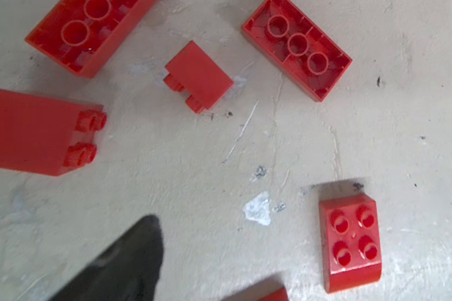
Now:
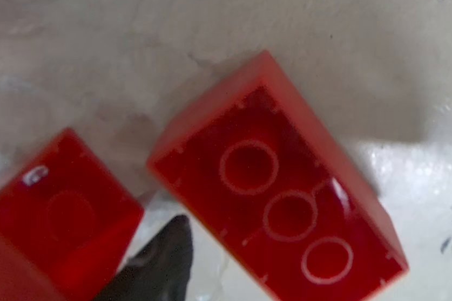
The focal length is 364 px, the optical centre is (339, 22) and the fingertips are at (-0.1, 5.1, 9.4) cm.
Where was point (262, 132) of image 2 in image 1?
[281, 10]
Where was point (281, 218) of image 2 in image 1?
[294, 45]
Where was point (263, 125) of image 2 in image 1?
[280, 9]
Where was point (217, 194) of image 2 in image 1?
[267, 38]
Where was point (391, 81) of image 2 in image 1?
[328, 5]
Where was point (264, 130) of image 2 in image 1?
[282, 9]
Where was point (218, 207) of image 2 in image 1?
[268, 44]
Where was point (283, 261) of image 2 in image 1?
[299, 65]
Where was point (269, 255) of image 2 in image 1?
[292, 63]
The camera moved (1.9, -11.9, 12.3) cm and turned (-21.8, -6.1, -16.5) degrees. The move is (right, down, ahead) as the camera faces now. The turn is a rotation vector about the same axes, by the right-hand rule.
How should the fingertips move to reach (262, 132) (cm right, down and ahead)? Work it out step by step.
In image 1: (281, 10)
Lens distortion: small
With the camera's turn undone = (281, 10) rotated by (21.8, 6.1, 16.5) degrees = (344, -147)
Parallax in y = -147 − 132 = -279 px
Pixels from centre = -147 − 22 = -169 px
Depth = (focal length × move down − pixels from centre × move ahead) ÷ parallax = (364 × (-11.9) − (-169) × 12.3) ÷ (-279) = (-4331.6 − (-2078.7)) ÷ (-279) = -2252.9 ÷ (-279) = 8.1 cm
Right of the camera = (x − centre x) × depth ÷ focal length = (262 − 339) × 8.1 ÷ 364 = -1.7 cm
Down from the camera = (y − centre y) × depth ÷ focal length = (132 − 22) × 8.1 ÷ 364 = 2.4 cm
From the fingertips = (right, down, depth) − fingertips = (-1.7, 2.4, 8.1) − (-0.1, 5.1, 9.4) = (-1.6, -2.7, -1.3) cm
Would closing now pinch that exact spot? no
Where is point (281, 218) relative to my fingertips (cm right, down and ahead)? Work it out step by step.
In image 1: (294, 45)
Lens distortion: small
With the camera's turn undone = (294, 45) rotated by (21.8, 6.1, 16.5) degrees = (347, -104)
Parallax in y = -104 − 218 = -322 px
Pixels from centre = -104 − 22 = -126 px
Depth = (focal length × move down − pixels from centre × move ahead) ÷ parallax = (364 × (-11.9) − (-126) × 12.3) ÷ (-322) = (-4331.6 − (-1549.8)) ÷ (-322) = -2781.8 ÷ (-322) = 8.6 cm
Right of the camera ≈ -1.4 cm
Down from the camera ≈ 4.4 cm
From the fingertips = (right, down, depth) − fingertips = (-1.4, 4.4, 8.6) − (-0.1, 5.1, 9.4) = (-1.3, -0.7, -0.8) cm
Would closing now pinch that exact spot? yes
